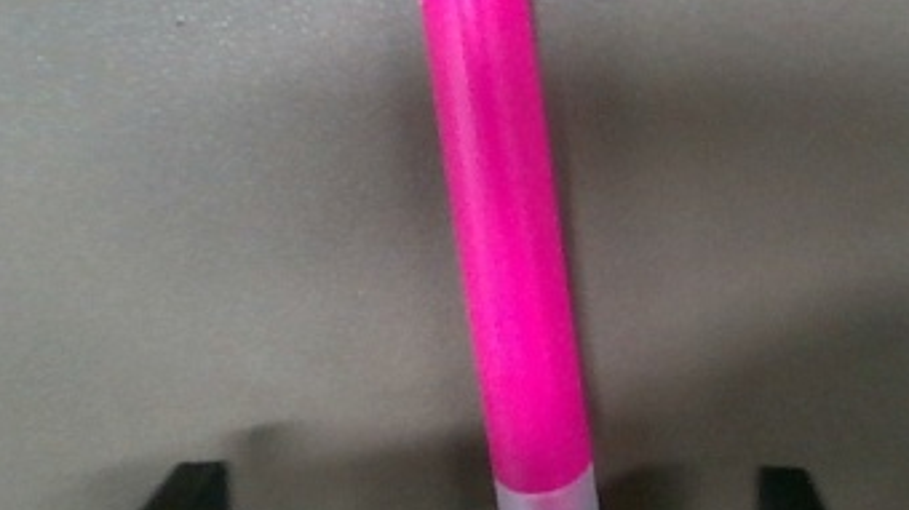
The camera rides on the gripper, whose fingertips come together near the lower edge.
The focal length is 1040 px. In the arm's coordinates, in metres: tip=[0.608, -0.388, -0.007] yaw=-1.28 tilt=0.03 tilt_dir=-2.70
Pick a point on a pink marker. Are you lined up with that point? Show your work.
Pink marker: pixel (493, 182)
Where the gripper would land: (494, 501)
Offset right in the picture ≈ 0.002 m
Offset up in the picture ≈ 0.055 m
Picture right, in the arm's axes = (cos(yaw), sin(yaw)) = (cos(-1.28), sin(-1.28)) = (0.287, -0.958)
Picture up, in the arm's axes = (-sin(yaw), cos(yaw)) = (0.958, 0.287)
Move = offset right * picture right + offset up * picture up = 0.002 * (0.287, -0.958) + 0.055 * (0.958, 0.287) = (0.053, 0.014) m
Goal = tip + move = (0.608, -0.388) + (0.053, 0.014) = (0.661, -0.374) m
Distance to move = sqrt(0.053^2 + 0.014^2) = 0.055 m
Lined up (within 0.02 m)? 0.055 >= 0.02, so no
